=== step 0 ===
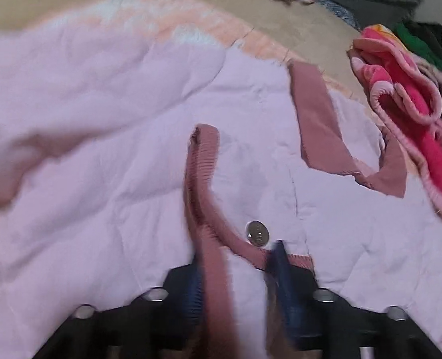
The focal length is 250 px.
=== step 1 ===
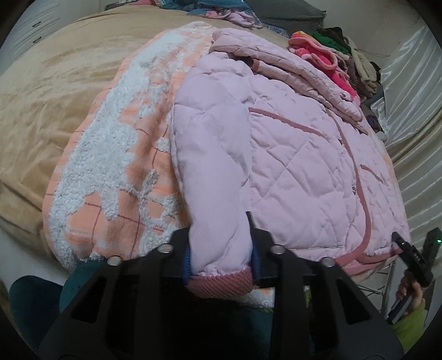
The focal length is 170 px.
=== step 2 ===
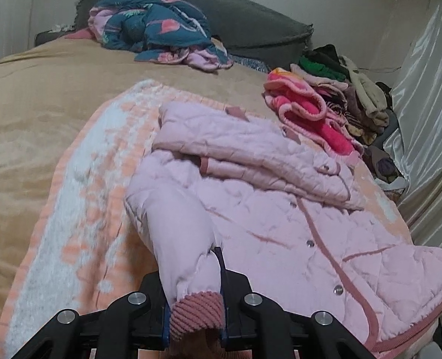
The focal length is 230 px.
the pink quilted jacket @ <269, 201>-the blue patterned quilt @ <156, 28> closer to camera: the pink quilted jacket
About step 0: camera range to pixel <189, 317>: 7.5 cm
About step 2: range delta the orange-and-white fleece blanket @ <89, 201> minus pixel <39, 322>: 11.7 cm
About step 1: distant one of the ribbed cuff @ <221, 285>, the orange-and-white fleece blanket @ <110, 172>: the orange-and-white fleece blanket
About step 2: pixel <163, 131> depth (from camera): 40.2 cm
